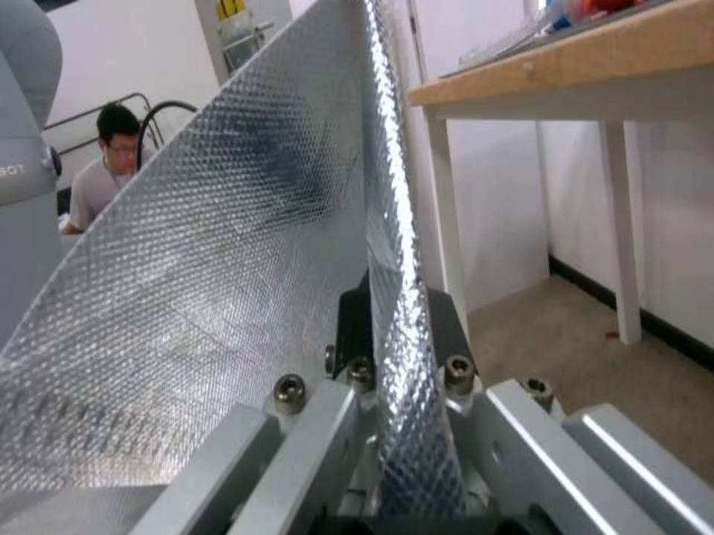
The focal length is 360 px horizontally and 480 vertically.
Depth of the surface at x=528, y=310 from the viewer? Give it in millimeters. That's 1378 mm.
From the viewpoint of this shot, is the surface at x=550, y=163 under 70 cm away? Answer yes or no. No.
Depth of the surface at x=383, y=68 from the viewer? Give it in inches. Looks like 4.7 in.
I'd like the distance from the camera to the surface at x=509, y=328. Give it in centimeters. 133.9 cm, roughly.
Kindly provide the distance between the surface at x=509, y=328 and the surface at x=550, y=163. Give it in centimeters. approx 50.0 cm
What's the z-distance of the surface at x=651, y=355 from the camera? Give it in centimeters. 101.7 cm.
